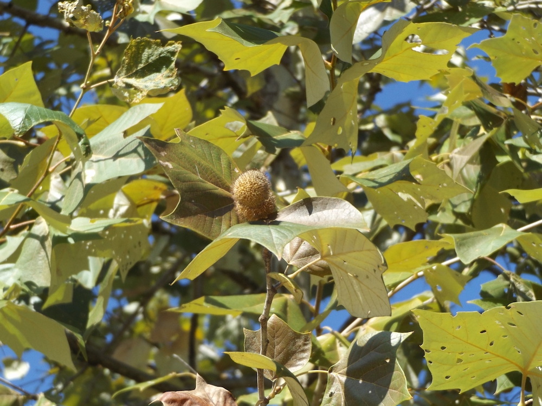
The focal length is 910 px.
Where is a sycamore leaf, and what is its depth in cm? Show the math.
Pixel: (278, 229)
Opposite edges: (178, 276), (353, 207)
Apparent size = √((353 - 178)² + (276 - 207)²) = 188 px
Physical size ≈ 11.6 cm
Distance from the camera = focal length · physical size / apparent size = 910 · 11.6 / 188 = 56.1 cm
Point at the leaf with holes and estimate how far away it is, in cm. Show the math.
Pixel: (198, 183)
Opposite edges: (179, 137), (225, 253)
Apparent size = √((225 - 179)² + (253 - 137)²) = 125 px
Physical size ≈ 8.1 cm
Distance from the camera = focal length · physical size / apparent size = 910 · 8.1 / 125 = 59.0 cm
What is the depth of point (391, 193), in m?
0.727
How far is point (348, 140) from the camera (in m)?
0.668
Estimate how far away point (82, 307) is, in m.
0.840
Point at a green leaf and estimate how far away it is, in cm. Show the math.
Pixel: (258, 52)
Opposite edges: (172, 29), (327, 74)
Apparent size = √((327 - 172)² + (74 - 29)²) = 161 px
Physical size ≈ 11.5 cm
Distance from the camera = focal length · physical size / apparent size = 910 · 11.5 / 161 = 65.0 cm
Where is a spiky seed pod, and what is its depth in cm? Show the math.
Pixel: (253, 196)
Opposite edges: (250, 170), (255, 220)
Apparent size = √((255 - 250)² + (220 - 170)²) = 50 px
Physical size ≈ 3.2 cm
Distance from the camera = focal length · physical size / apparent size = 910 · 3.2 / 50 = 58.2 cm
